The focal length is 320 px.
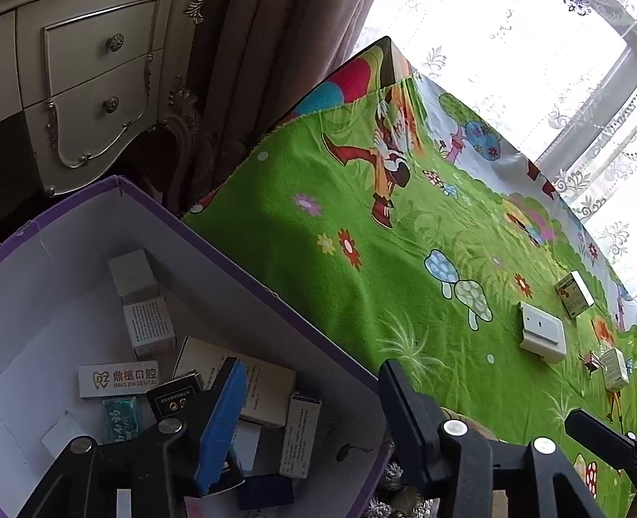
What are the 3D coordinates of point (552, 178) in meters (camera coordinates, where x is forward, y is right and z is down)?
(0.615, 0.576, -0.208)

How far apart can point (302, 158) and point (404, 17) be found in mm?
592

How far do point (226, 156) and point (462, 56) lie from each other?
59.1 cm

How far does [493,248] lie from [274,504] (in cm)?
40.0

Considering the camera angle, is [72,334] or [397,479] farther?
[72,334]

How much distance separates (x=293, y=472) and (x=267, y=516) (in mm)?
51

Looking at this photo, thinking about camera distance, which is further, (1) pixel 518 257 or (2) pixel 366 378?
(1) pixel 518 257

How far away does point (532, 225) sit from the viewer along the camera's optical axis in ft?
1.750

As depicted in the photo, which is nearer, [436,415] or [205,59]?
[436,415]

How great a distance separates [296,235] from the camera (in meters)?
0.232

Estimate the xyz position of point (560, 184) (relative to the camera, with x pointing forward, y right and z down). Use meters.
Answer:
(0.597, 0.588, -0.193)

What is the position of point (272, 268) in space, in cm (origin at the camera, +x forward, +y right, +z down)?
(22.7, -3.3, 0.6)

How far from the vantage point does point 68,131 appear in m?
0.336

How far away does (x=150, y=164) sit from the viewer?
68.0cm

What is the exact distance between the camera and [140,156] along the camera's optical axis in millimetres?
647

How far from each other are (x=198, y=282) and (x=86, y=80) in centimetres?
36.3

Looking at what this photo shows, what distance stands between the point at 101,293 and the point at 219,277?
5.88 inches

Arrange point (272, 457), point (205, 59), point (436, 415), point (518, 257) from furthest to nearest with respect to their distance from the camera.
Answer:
point (205, 59) → point (518, 257) → point (272, 457) → point (436, 415)

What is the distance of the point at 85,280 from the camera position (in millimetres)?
254

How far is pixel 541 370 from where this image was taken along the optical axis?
29.4 cm

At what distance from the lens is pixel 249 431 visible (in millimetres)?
222

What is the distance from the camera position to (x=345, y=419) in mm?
252

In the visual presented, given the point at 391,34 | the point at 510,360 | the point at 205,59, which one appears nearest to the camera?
the point at 510,360
